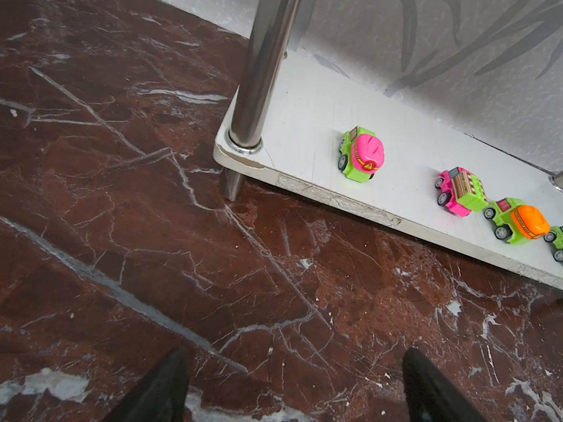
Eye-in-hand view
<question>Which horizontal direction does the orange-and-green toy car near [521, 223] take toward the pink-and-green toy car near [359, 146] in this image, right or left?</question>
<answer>left</answer>
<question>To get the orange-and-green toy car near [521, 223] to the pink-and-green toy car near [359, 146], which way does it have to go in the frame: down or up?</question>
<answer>up</answer>
